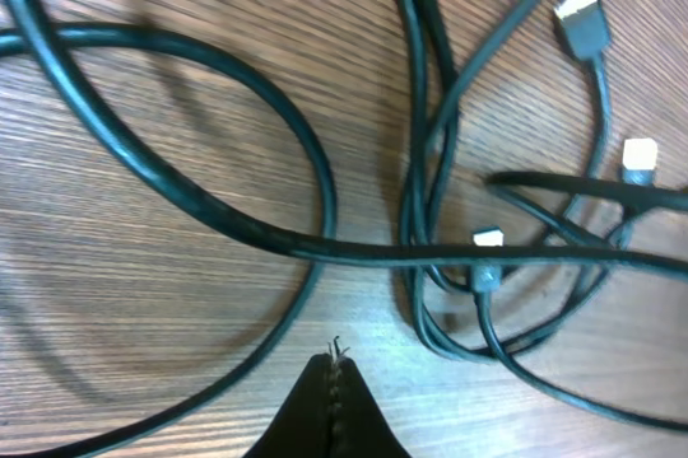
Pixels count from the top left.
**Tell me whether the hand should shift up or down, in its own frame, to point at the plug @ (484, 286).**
Down.

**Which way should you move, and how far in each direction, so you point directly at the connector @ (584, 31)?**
9.2 centimeters to the right and 7.2 centimeters up.

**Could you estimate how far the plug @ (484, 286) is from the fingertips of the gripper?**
Approx. 10.6 centimeters.

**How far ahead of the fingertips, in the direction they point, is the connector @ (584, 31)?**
Approx. 9.9 centimeters.

